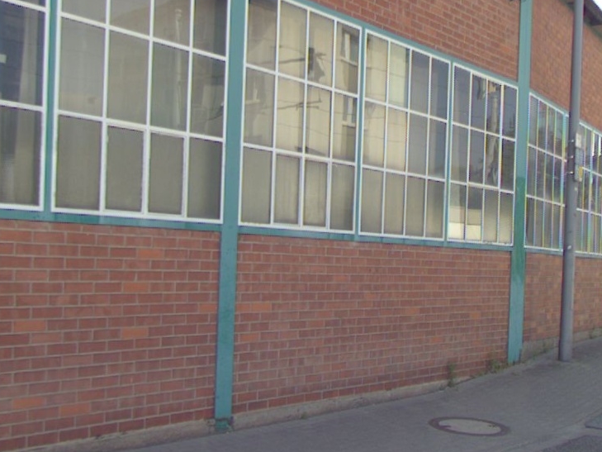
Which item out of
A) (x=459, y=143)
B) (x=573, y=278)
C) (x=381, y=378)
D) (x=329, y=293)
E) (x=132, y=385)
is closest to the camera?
(x=132, y=385)

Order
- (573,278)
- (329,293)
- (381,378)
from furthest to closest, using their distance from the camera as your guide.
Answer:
(573,278), (381,378), (329,293)

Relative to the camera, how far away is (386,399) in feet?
27.4

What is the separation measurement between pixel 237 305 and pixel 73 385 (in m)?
1.63

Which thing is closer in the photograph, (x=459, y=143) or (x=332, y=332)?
(x=332, y=332)

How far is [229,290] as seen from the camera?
22.1 feet

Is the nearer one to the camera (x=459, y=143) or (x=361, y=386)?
(x=361, y=386)

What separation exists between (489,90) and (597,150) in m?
4.39

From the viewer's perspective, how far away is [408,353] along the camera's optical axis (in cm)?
873

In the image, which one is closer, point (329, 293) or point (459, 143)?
point (329, 293)

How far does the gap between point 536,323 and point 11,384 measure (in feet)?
25.3

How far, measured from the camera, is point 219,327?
6690 millimetres

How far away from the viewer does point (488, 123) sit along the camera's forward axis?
36.2ft

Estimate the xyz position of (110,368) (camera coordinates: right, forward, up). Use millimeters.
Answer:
(-1383, 5865, -990)

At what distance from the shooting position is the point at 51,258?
5520mm

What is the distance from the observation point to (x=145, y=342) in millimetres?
6130

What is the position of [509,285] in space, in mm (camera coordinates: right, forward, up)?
(2624, 10384, -731)

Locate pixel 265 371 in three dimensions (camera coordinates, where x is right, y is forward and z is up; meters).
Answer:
(-0.31, 7.06, -1.21)

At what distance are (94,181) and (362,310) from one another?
319 centimetres

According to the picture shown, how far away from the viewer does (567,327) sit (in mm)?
10908

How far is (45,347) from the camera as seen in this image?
5.48m

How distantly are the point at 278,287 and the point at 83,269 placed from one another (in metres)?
2.01

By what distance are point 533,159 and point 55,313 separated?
7.36 metres
